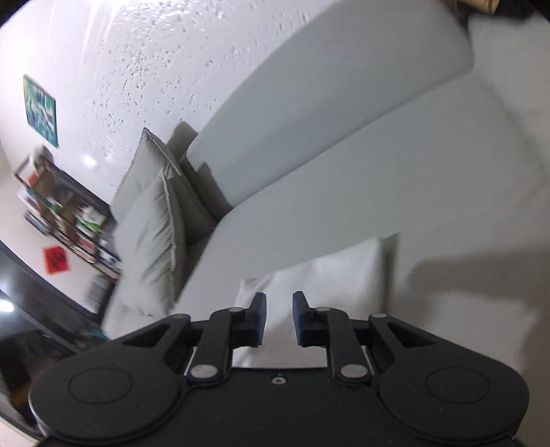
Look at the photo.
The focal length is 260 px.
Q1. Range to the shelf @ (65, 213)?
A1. 149.4 centimetres

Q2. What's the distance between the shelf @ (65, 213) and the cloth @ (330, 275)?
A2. 215.5 centimetres

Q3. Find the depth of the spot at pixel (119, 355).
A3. 5.6 centimetres

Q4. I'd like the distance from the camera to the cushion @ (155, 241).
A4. 74.0 centimetres

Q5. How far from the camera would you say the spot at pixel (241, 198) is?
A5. 77.5 centimetres

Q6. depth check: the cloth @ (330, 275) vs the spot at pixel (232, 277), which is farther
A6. the spot at pixel (232, 277)

